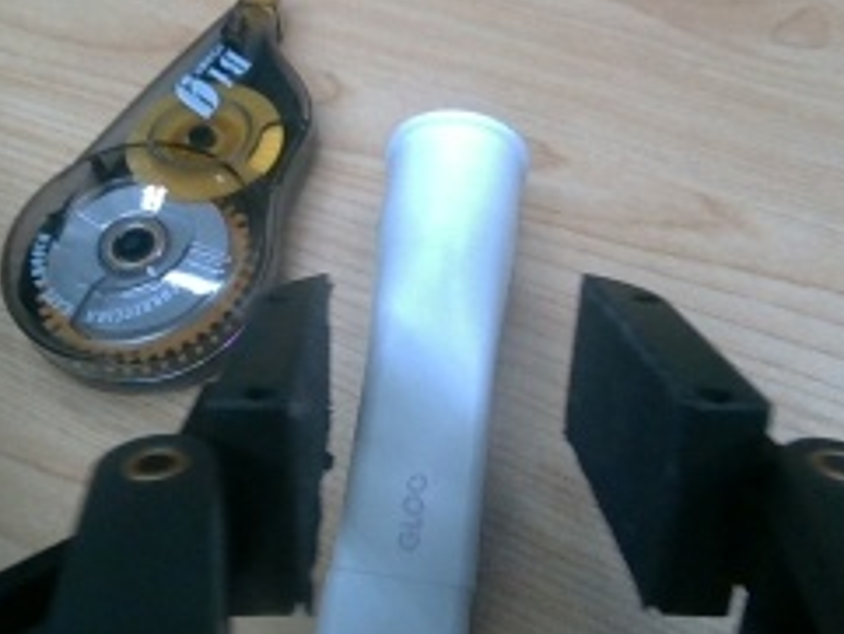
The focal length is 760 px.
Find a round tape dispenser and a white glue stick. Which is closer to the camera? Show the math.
Round tape dispenser: at (145, 239), depth ≈ 13.7 cm
White glue stick: at (400, 579), depth ≈ 9.0 cm
Depths: 9.0 < 13.7
Answer: white glue stick
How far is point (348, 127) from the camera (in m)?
0.165
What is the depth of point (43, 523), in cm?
12.6
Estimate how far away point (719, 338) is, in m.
0.135
